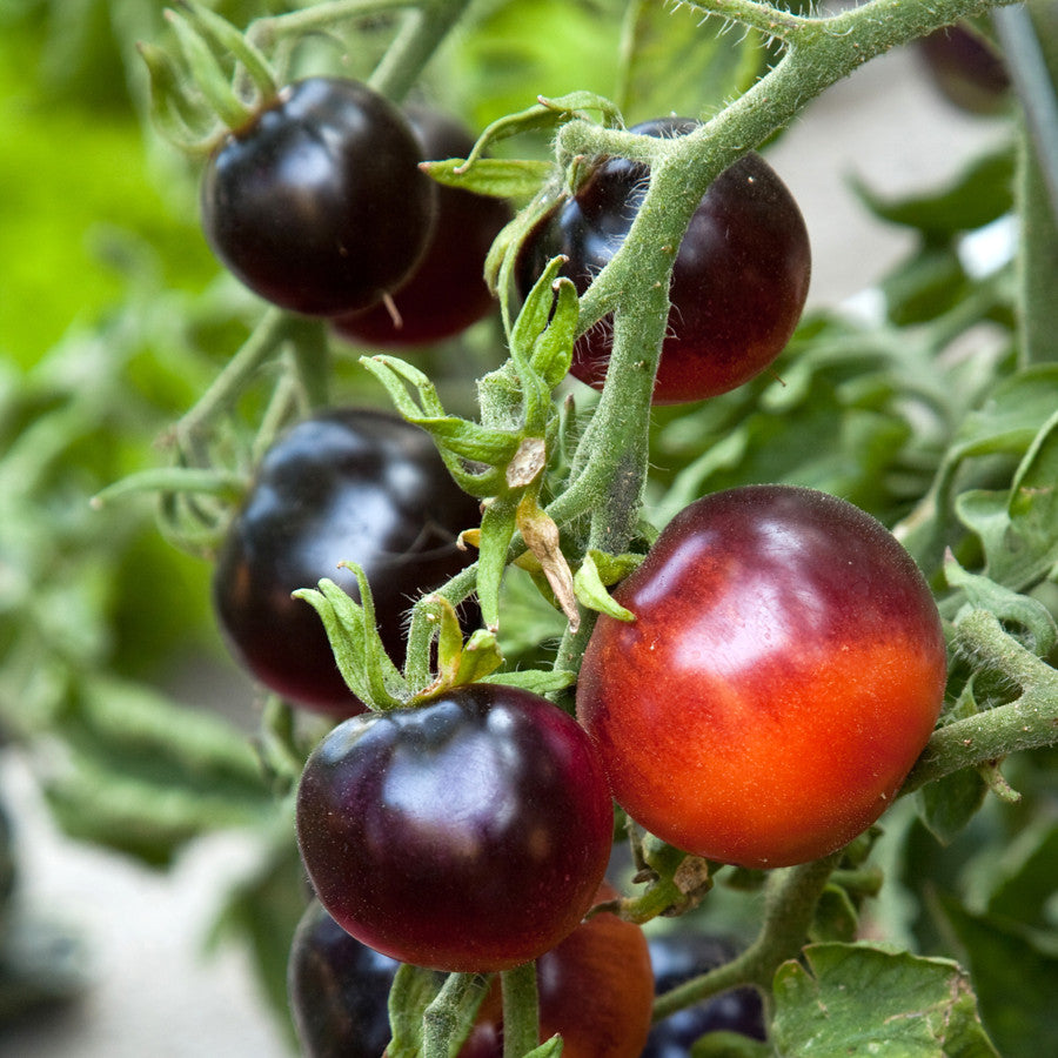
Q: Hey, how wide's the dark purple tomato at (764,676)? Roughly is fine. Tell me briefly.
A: Something like 48 millimetres.
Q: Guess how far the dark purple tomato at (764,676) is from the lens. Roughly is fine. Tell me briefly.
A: 256 millimetres, roughly.
